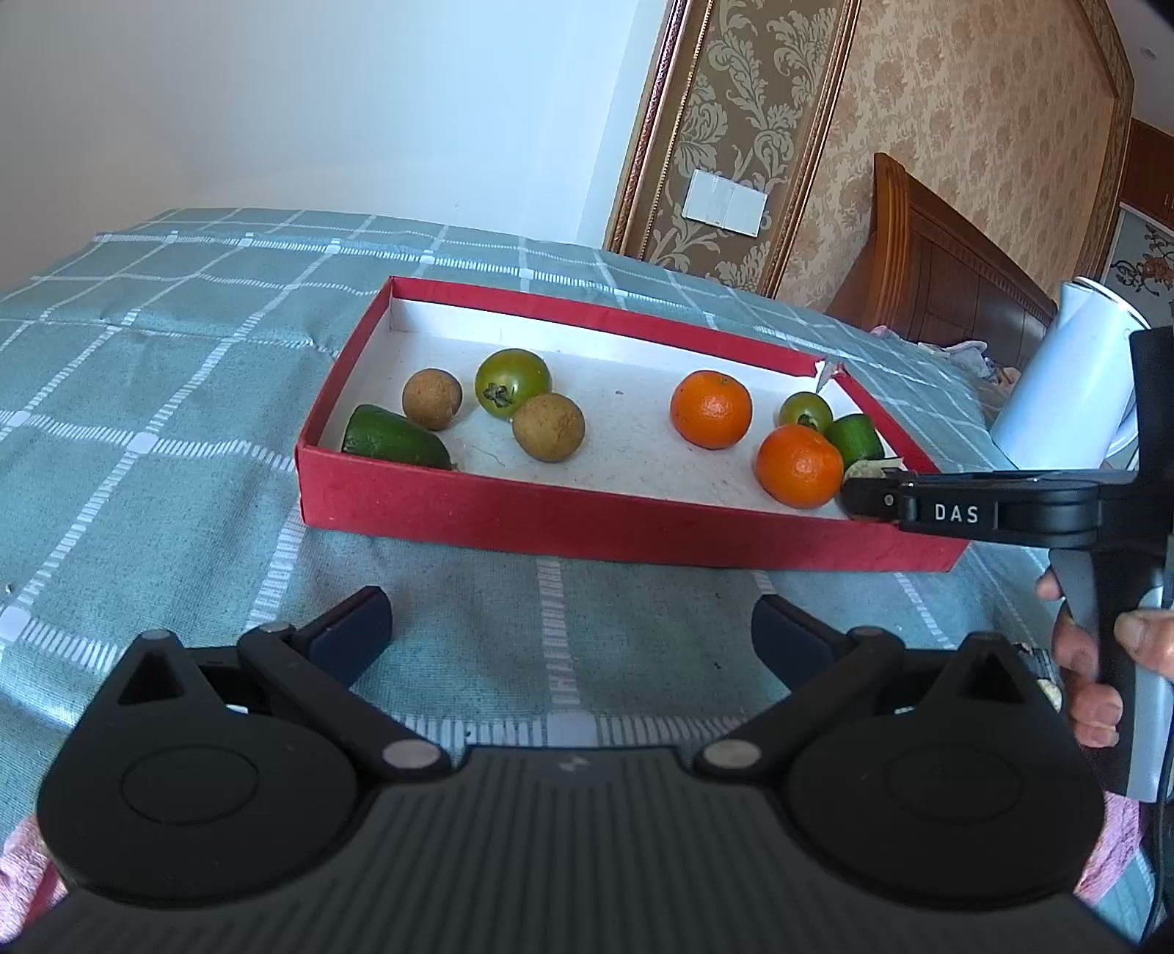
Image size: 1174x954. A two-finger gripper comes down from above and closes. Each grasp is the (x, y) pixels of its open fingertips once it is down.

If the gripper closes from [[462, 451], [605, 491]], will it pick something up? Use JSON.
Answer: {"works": false, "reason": "slips"}

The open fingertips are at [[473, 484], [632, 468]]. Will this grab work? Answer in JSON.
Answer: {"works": false, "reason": "slips"}

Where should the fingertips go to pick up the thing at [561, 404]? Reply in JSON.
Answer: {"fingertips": [[460, 451], [616, 447]]}

